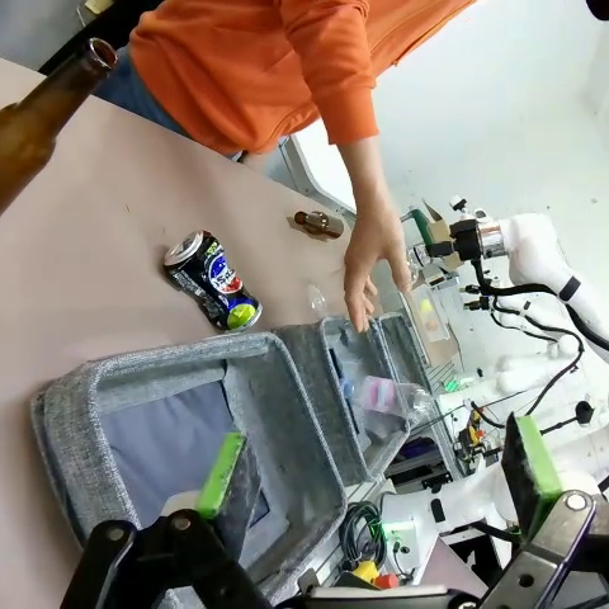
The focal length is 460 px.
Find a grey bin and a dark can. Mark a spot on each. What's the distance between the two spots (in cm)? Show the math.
Grey bin: at (61, 407), depth ≈ 27.5 cm
Dark can: at (213, 282), depth ≈ 52.4 cm
Difference in the image plane ≈ 11.4 cm
Depth difference = 52.4 − 27.5 = 24.9 cm
Distance = √(difference in the image plane² + depth difference²) = √(11.4² + 24.9²) = 27.4 cm
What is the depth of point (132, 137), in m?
0.548
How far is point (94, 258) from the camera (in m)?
0.424
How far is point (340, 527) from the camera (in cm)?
88.9
